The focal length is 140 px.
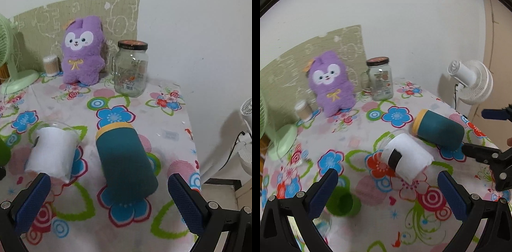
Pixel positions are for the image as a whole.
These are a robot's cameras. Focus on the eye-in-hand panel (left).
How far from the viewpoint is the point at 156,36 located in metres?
0.383

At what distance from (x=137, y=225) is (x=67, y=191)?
0.114m

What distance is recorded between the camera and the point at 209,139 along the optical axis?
0.635 meters

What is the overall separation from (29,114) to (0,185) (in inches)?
7.81

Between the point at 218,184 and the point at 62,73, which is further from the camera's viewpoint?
the point at 218,184

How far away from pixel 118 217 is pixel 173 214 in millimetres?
82

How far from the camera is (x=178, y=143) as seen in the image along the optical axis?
0.906 ft

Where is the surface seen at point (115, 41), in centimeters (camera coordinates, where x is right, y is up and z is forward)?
(-2.6, 27.7, 41.2)

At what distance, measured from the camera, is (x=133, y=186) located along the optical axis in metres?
0.158

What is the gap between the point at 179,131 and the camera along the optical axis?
0.299 meters

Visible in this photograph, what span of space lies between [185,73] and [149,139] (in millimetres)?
320

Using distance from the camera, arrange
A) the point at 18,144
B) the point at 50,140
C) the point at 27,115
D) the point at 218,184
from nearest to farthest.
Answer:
the point at 50,140
the point at 18,144
the point at 27,115
the point at 218,184

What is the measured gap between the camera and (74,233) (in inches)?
5.55

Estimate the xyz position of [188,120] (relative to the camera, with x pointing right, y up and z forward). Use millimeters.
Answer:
(155, 15, 331)

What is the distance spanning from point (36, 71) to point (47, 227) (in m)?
0.554

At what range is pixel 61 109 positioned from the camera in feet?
1.057

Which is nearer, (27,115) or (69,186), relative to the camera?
(69,186)

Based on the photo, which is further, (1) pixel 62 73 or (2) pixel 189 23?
(1) pixel 62 73

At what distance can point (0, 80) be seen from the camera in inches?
20.72

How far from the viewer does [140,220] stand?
165 millimetres

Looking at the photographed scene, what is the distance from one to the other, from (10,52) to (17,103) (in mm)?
171

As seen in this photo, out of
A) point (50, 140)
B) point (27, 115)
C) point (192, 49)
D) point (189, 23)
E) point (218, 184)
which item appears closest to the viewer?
point (50, 140)

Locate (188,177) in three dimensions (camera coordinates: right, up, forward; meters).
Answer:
(0.111, -0.087, 0.221)
